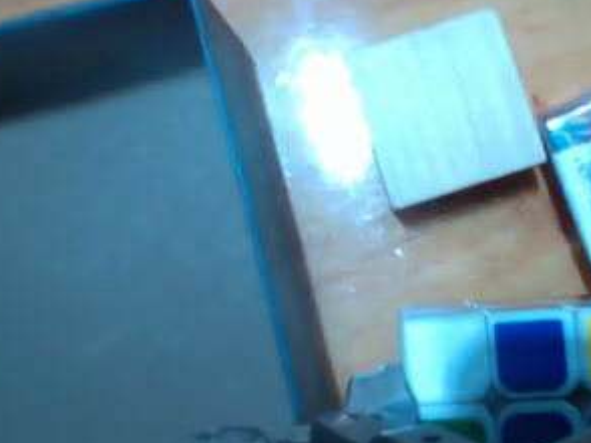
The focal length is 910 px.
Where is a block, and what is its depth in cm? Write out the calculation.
Pixel: (439, 81)
Opposite edges: (419, 30), (471, 187)
Size in the image = sqrt((471 - 419)^2 + (187 - 30)^2) = 165 px
Real size ≈ 4.9 cm
Depth = focal length * real size / size in the image = 910 * 4.9 / 165 = 27.0 cm
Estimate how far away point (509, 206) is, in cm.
31.7
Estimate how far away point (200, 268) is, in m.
0.316
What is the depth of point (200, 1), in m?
0.255
